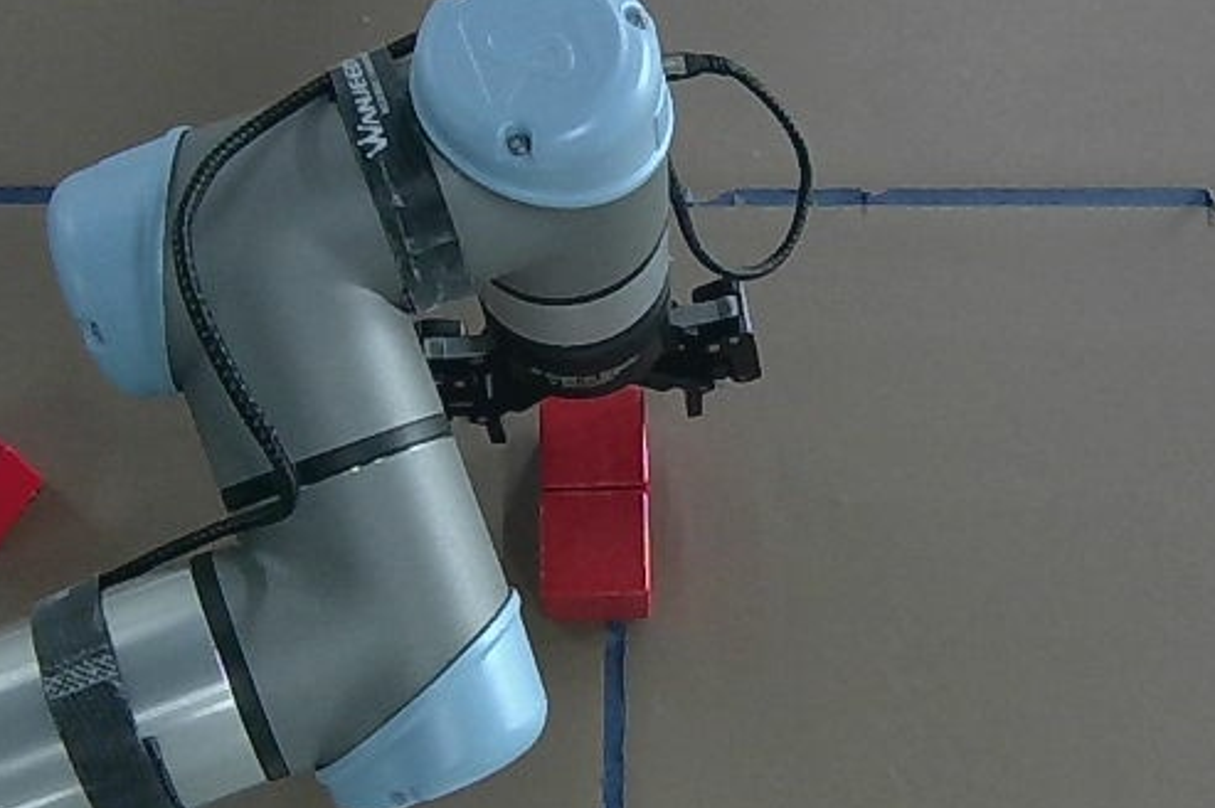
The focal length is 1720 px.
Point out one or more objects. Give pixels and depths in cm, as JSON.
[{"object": "black wrist cable", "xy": [676, 65], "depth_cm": 92.8}]
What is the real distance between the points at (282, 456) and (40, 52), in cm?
51.0
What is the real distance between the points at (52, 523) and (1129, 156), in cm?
57.5
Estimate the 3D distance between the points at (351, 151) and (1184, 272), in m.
0.518
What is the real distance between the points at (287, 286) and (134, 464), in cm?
36.2
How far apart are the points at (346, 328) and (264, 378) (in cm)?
2.8
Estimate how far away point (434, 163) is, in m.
0.520
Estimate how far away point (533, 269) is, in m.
0.574
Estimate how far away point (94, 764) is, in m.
0.497
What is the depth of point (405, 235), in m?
0.526
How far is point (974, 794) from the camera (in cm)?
79.0
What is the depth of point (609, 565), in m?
0.777
